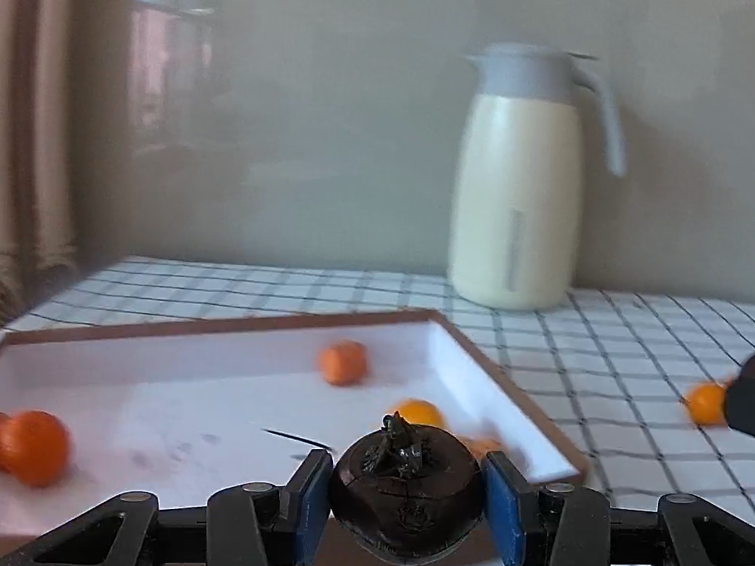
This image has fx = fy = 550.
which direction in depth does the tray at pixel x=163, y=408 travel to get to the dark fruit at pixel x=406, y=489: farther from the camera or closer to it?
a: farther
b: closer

b

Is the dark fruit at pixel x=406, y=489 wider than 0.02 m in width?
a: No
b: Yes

b

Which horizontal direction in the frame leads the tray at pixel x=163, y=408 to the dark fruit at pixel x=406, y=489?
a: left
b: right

b

